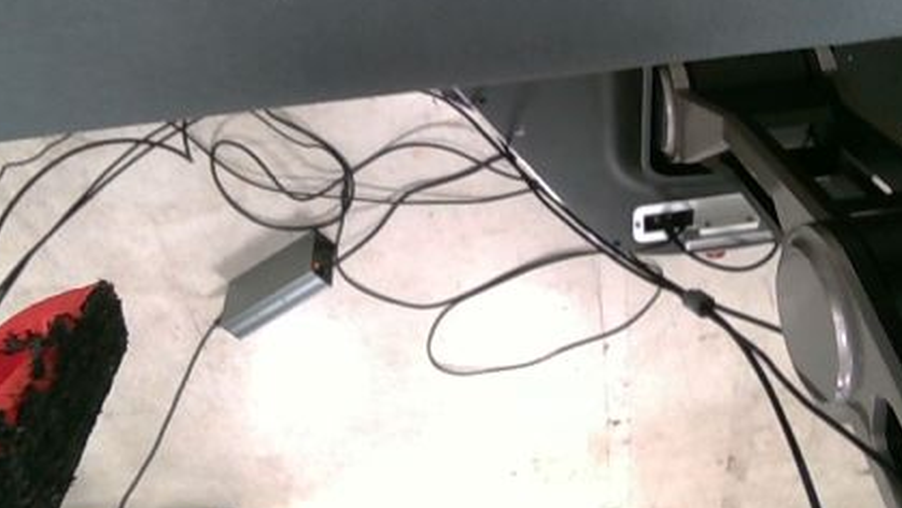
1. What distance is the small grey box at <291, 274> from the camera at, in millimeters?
About 1350 mm from the camera.
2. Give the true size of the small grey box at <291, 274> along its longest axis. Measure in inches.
It's 8.9 in long.
